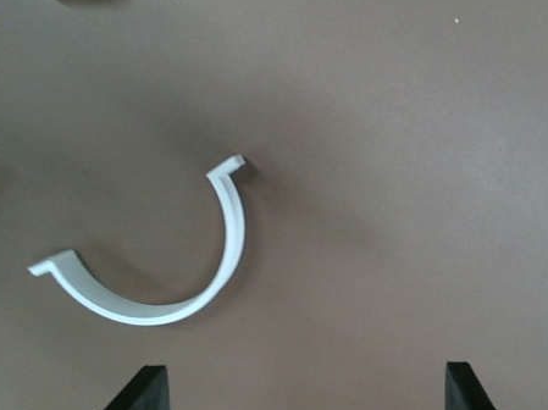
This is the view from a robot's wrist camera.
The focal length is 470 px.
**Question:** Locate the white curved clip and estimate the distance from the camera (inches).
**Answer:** column 162, row 314, 15.1 inches

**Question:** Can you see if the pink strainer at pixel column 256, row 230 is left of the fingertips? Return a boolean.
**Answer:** pink strainer not visible

